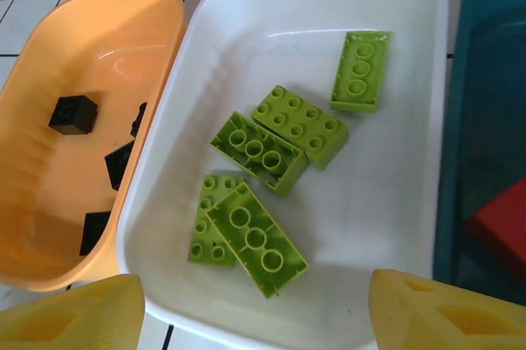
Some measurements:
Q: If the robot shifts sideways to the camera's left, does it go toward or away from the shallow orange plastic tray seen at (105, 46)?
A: toward
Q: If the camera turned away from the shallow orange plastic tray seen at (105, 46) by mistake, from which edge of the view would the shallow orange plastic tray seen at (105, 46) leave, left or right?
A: left
